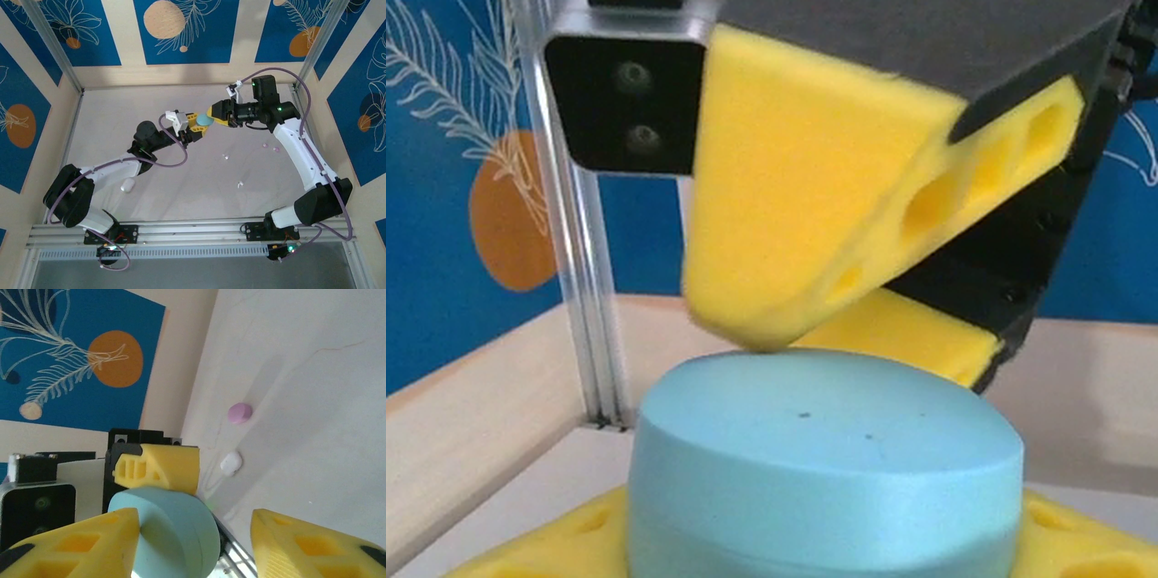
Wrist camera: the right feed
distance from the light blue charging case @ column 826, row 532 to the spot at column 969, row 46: 0.061 m.
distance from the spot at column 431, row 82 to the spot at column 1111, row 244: 0.606 m.
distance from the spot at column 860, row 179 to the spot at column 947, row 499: 0.037 m.
